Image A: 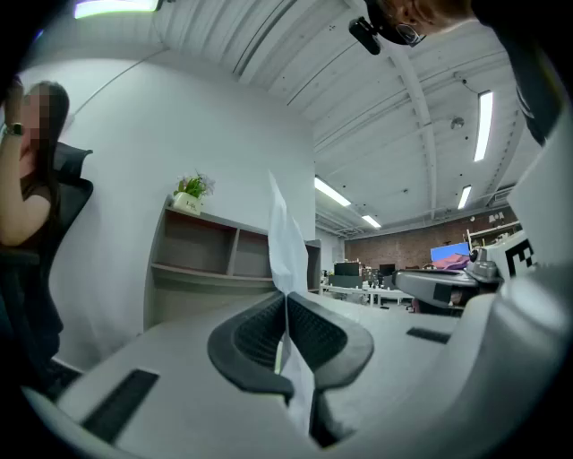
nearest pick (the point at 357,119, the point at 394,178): The point at 357,119
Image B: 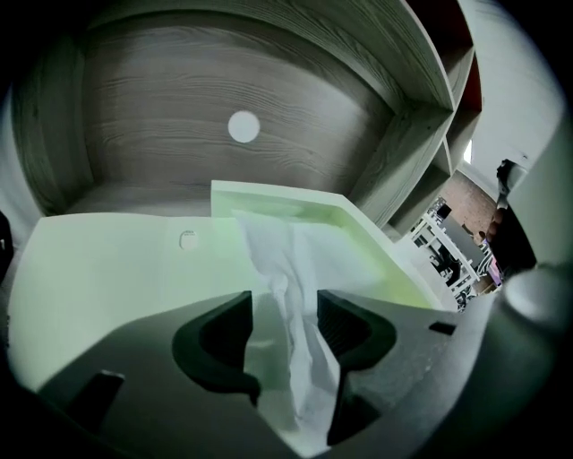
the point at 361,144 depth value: 0.26 m
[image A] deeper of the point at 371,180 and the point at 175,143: The point at 371,180
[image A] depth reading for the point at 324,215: 4.01 m
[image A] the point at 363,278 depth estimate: 2.39 m
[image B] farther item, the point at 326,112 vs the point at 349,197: The point at 349,197
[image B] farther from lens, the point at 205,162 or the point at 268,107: The point at 205,162
